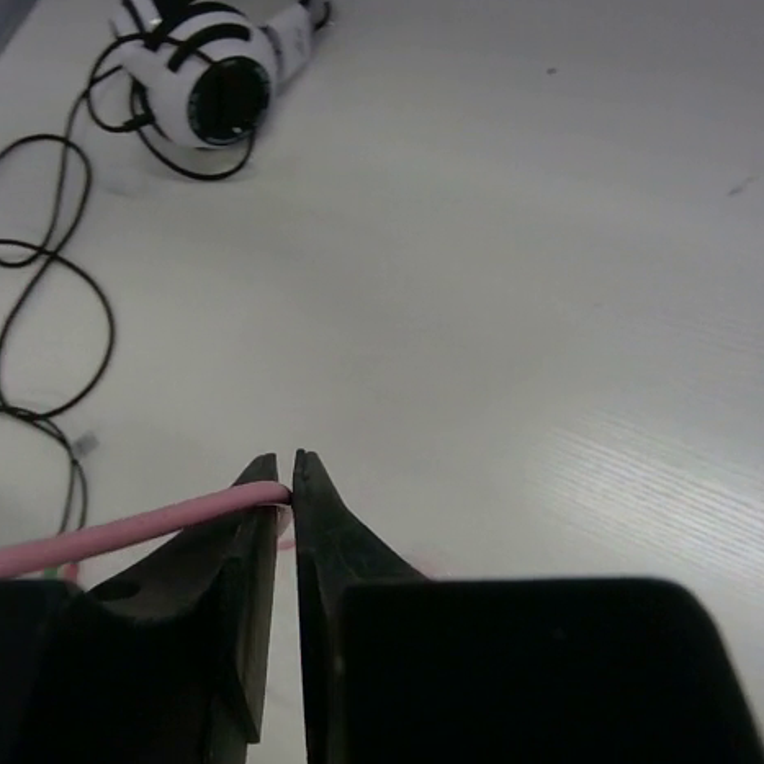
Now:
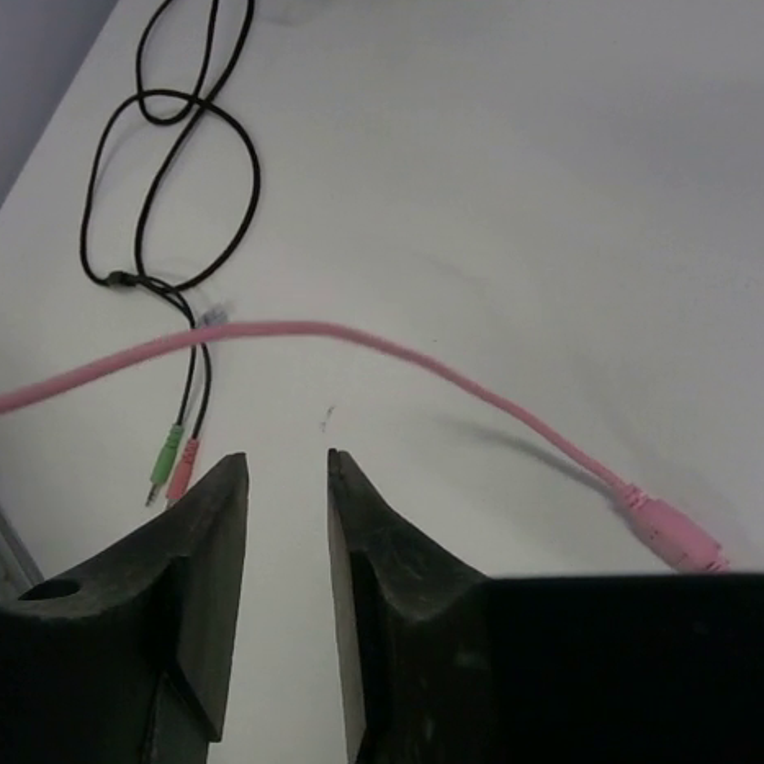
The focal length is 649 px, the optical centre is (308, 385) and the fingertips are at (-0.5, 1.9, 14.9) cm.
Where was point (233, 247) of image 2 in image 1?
[95, 381]
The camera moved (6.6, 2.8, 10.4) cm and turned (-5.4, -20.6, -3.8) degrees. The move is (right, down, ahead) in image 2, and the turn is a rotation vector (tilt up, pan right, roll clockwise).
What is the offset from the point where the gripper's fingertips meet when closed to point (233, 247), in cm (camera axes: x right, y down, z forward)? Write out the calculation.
In image 1: (95, 381)
Lens distortion: small
Corrected for the turn = (95, 381) rotated by (5.4, 20.6, 3.8) degrees = (338, 315)
Disparity in x = 338 - 233 = 105 px
Pixels from centre = 338 - 308 = 30 px
Depth = (focal length · move right - pixels from centre · move ahead) / disparity = (649 · 6.6 - 30 · 10.4) / 105 = (4283.4 - 312) / 105 = 3971.4 / 105 = 37.8 cm
Right of the camera = (x - centre x) · depth / focal length = (233 - 308) · 37.8 / 649 = -4.4 cm
Down from the camera = (y - centre y) · depth / focal length = (247 - 385) · 37.8 / 649 = -8.0 cm
Offset = (right, down, depth) - fingertips = (-4.4, -8.0, 37.8) - (-0.5, 1.9, 14.9) = (-3.9, -9.9, 22.9) cm
Would the fingertips close on that exact spot? no
